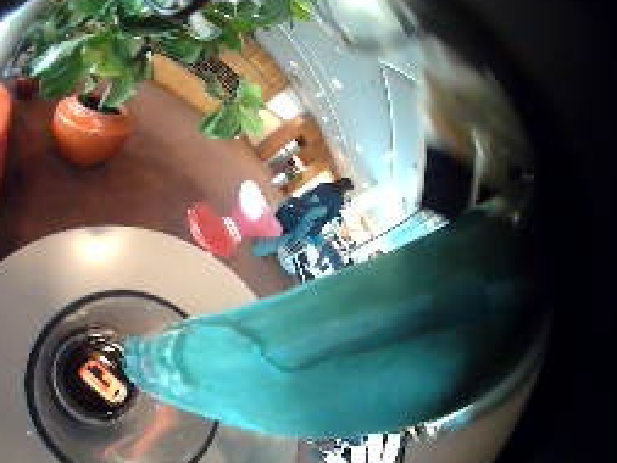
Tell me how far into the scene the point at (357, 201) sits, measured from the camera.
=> about 5.91 m
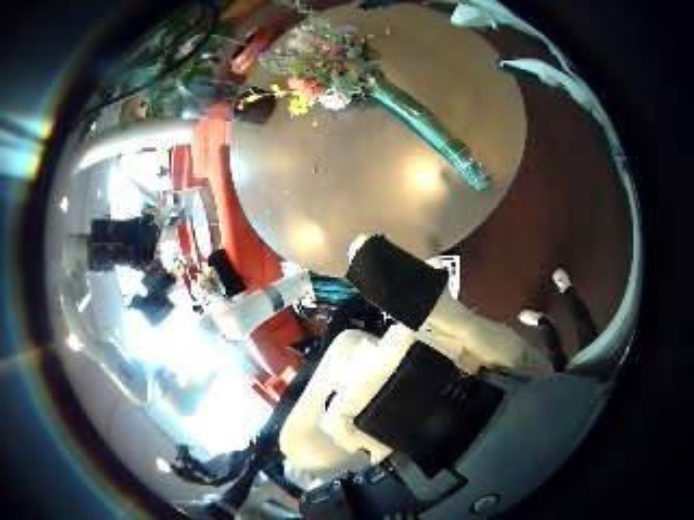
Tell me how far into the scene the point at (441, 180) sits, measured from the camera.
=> about 0.24 m
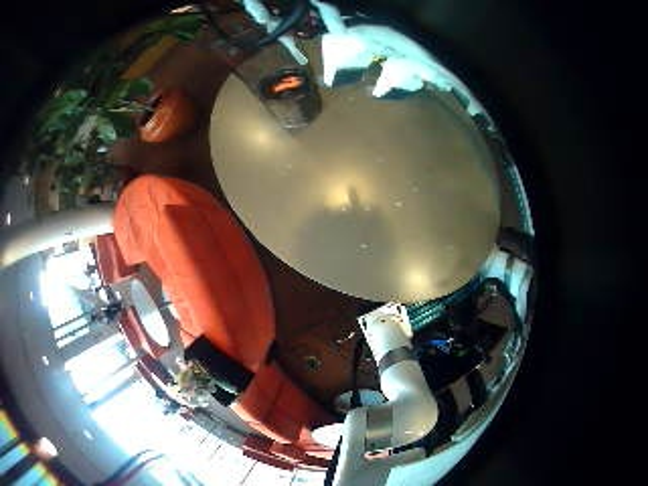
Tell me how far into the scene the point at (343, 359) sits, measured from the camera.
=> about 1.13 m
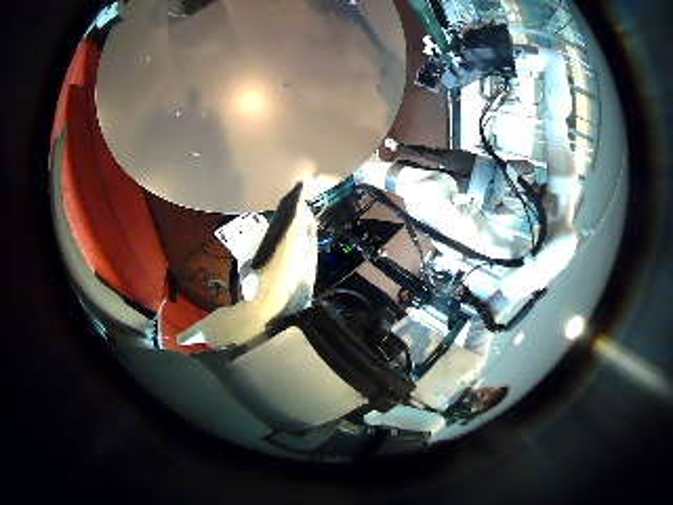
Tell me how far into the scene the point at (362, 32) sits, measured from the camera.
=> about 0.36 m
